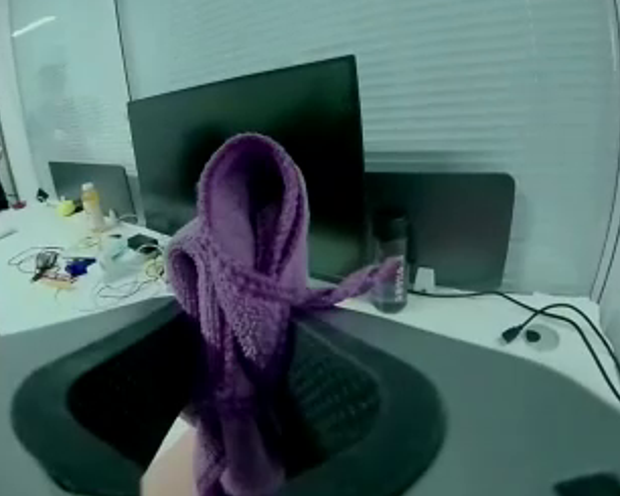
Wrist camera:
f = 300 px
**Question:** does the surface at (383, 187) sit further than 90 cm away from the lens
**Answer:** no

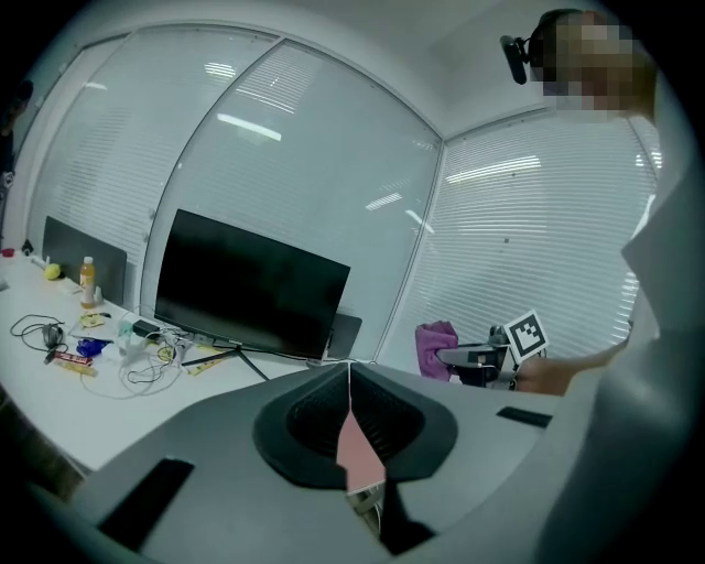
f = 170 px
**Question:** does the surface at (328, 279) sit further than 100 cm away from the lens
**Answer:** no

